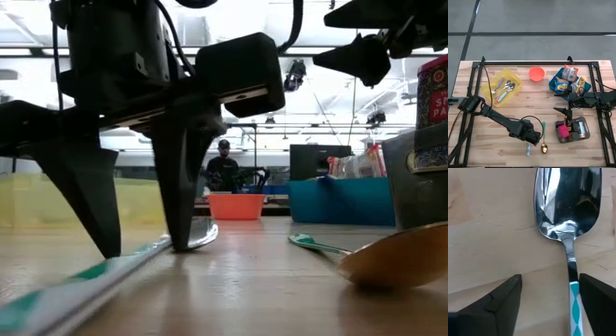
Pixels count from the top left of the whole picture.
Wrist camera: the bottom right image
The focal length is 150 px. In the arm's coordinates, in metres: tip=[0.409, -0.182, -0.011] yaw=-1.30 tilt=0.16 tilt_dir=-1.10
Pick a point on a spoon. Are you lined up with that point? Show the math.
Spoon: at (568, 210)
Going straight down, the gripper lands at: (549, 278)
Gap right in the picture ≈ 0.009 m
Gap up in the picture ≈ 0.048 m
Picture right, in the arm's axes = (cos(yaw), sin(yaw)) = (cos(-1.30), sin(-1.30)) = (0.267, -0.964)
Picture up, in the arm's axes = (-sin(yaw), cos(yaw)) = (0.964, 0.267)
Move = gap right * picture right + gap up * picture up = 0.009 * (0.267, -0.964) + 0.048 * (0.964, 0.267) = (0.049, 0.004) m
Goal = tip + move = (0.409, -0.182) + (0.049, 0.004) = (0.458, -0.178) m
Length of the move = sqrt(0.049^2 + 0.004^2) = 0.049 m
Lined up (within 0.02 m)? 0.049 >= 0.02, so no
